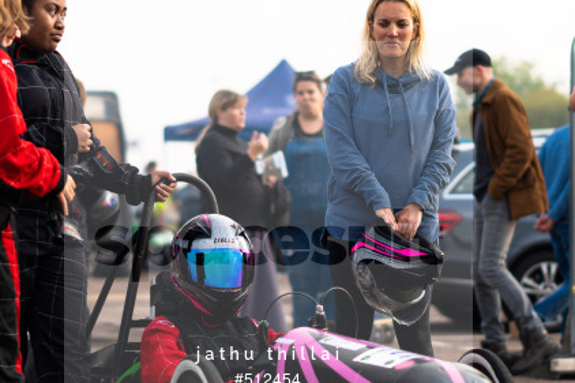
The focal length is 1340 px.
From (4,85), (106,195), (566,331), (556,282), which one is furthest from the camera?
(556,282)

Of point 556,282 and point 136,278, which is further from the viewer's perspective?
point 556,282

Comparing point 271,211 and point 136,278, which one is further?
point 271,211

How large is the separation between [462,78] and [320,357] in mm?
5036

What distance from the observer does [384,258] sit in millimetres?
4769

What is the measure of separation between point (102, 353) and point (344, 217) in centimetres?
107

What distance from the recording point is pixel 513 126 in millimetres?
8364

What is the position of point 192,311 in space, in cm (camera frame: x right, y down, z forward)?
(-31, 39, 432)

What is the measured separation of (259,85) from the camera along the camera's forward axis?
56.8 feet

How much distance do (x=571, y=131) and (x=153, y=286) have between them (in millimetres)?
4525

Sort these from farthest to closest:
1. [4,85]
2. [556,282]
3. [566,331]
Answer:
[556,282] → [566,331] → [4,85]

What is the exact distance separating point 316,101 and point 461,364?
395 centimetres

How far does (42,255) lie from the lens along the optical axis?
4336 mm

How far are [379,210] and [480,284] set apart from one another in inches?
156

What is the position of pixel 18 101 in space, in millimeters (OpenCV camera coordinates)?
(-850, -284, 4245)

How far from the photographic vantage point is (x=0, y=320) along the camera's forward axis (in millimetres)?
3955

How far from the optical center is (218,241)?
4.27m

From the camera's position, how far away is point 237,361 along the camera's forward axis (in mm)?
4296

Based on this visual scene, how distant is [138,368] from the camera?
4.45 metres

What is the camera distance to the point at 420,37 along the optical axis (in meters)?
5.18

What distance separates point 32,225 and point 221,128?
342 centimetres

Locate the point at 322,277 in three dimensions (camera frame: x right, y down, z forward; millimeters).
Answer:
(144, 356, 5571)
